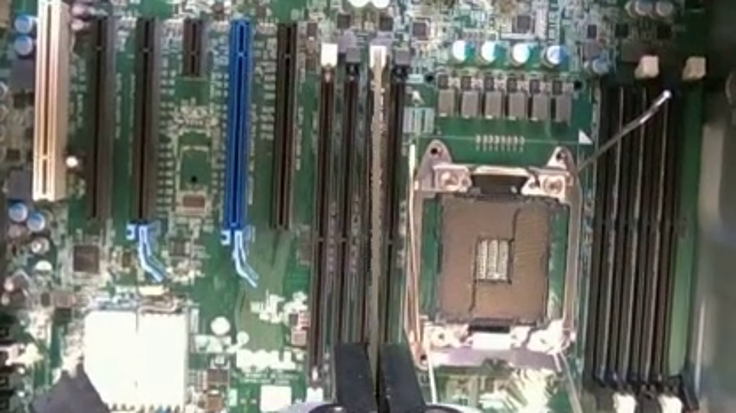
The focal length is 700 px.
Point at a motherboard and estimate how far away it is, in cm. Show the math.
Pixel: (270, 149)
Opposite edges: (1, 204), (696, 163)
Size in the image = √((696 − 1)² + (204 − 163)²) = 696 px
Physical size ≈ 30.9 cm
Depth = focal length × physical size / size in the image = 700 × 30.9 / 696 = 31.1 cm
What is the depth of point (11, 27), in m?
0.303
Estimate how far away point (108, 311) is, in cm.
30.6
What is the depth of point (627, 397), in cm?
30.0
